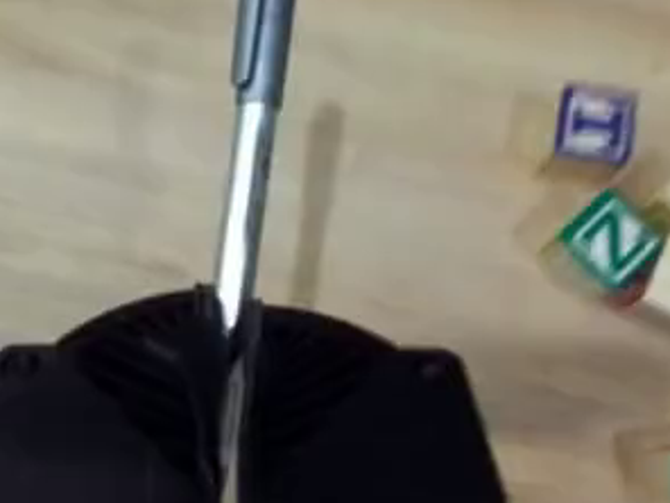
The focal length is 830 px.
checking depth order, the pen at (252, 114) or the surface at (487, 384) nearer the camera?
Should be the pen at (252, 114).
